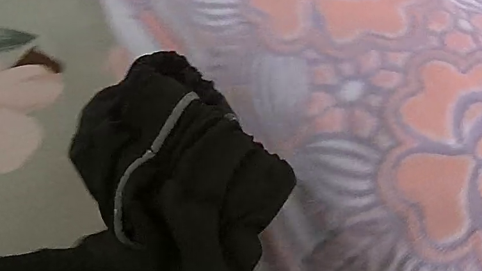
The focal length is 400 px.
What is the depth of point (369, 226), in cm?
12.2
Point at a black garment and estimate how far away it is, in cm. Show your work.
Position in the image: (185, 187)
Edges: (123, 241), (271, 153)
Size in the image = √((271 - 123)² + (241 - 153)²) = 172 px
Actual size ≈ 4.6 cm
Depth = focal length × actual size / size in the image = 400 × 4.6 / 172 = 10.7 cm
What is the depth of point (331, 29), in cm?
15.3
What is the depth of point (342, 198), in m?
0.130
